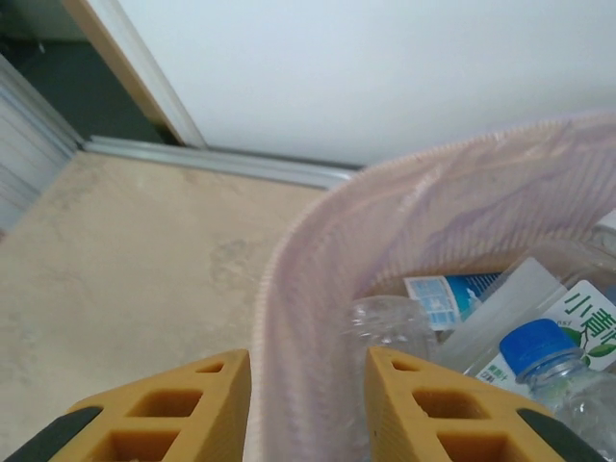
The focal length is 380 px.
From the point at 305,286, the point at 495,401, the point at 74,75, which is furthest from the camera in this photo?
the point at 74,75

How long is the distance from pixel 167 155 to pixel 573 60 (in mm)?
640

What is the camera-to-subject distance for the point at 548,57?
0.40 metres

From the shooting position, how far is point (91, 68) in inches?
112.37

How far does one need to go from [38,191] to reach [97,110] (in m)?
1.99

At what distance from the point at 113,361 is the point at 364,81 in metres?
0.51

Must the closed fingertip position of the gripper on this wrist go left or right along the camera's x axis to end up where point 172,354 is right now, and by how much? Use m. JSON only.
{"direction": "left", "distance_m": 0.175}

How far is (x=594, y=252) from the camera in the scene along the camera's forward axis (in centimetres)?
21.4

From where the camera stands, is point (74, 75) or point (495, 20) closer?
point (495, 20)

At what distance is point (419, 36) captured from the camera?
435mm

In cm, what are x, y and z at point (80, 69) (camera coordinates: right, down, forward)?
(-173.5, -122.4, 289.2)

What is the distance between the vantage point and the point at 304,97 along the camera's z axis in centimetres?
58.5

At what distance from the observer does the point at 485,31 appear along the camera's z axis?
402 mm

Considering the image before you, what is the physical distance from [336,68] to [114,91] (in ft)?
8.41

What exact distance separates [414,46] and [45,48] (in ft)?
12.99

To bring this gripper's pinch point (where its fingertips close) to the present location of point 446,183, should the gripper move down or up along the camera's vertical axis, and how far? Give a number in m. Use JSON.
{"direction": "up", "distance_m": 0.059}

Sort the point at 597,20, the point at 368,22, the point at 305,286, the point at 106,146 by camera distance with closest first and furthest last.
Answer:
the point at 305,286 → the point at 597,20 → the point at 368,22 → the point at 106,146

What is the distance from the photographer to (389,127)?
57.0 cm

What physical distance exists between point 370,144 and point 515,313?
45.2 cm

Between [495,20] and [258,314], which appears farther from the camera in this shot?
[495,20]

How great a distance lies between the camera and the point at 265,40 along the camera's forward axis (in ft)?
1.72

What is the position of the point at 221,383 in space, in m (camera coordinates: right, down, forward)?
(-0.016, 0.030, 0.072)

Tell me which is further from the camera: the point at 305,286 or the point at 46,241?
the point at 46,241

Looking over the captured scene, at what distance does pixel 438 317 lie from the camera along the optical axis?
0.23 meters

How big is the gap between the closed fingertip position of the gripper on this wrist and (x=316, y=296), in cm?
11.6

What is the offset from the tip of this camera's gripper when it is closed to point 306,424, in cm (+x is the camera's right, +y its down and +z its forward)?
(0.0, 5.8, 8.3)

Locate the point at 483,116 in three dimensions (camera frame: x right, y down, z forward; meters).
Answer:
(0.232, -0.146, 0.491)
